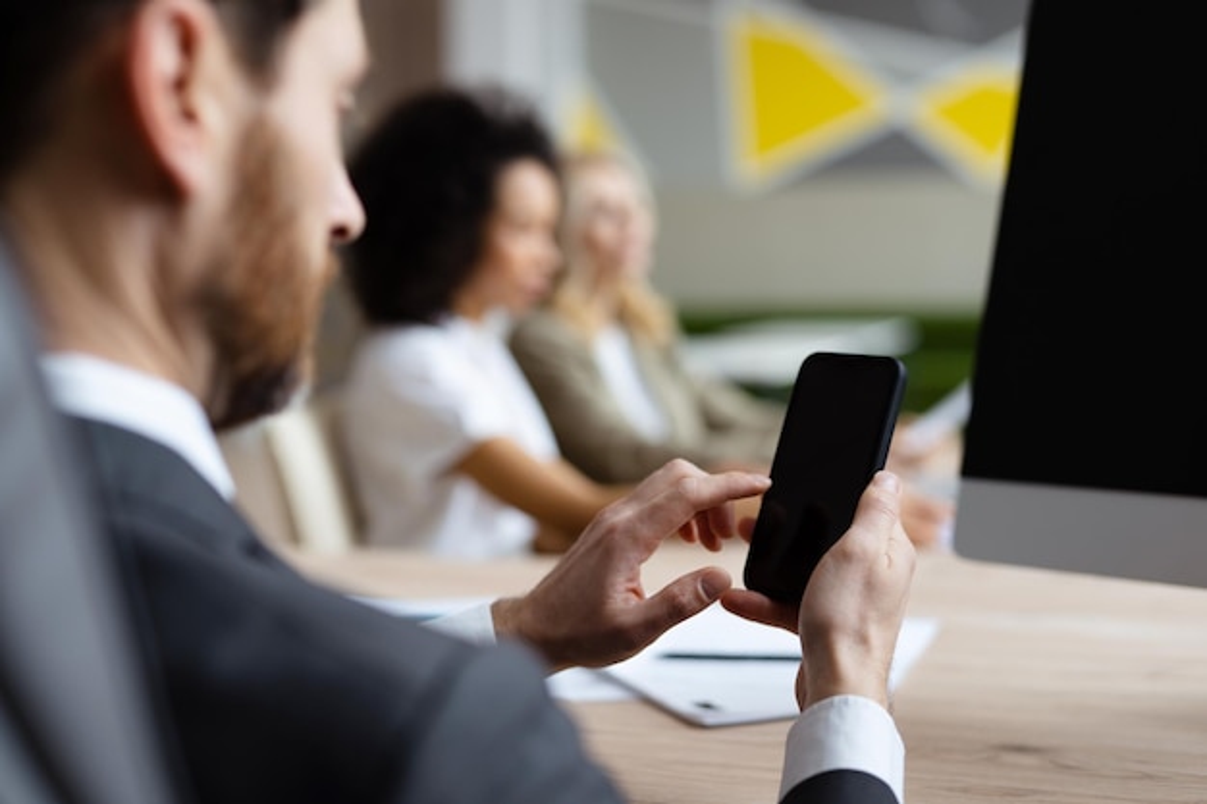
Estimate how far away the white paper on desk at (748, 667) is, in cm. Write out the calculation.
Endpoints: (603, 671), (896, 688)
True span ≈ 21.0 cm
Span in pixels = √((896 - 603)² + (688 - 671)²) = 293 px
Focal length ≈ 1570 px
Depth = focal length × true span / span in pixels = 1570 × 21.0 / 293 = 112.5 cm
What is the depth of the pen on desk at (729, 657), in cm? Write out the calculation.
Endpoints: (658, 656), (801, 658)
True span ≈ 10.6 cm
Span in pixels = √((801 - 658)² + (658 - 656)²) = 143 px
Depth = focal length × true span / span in pixels = 1570 × 10.6 / 143 = 116.4 cm
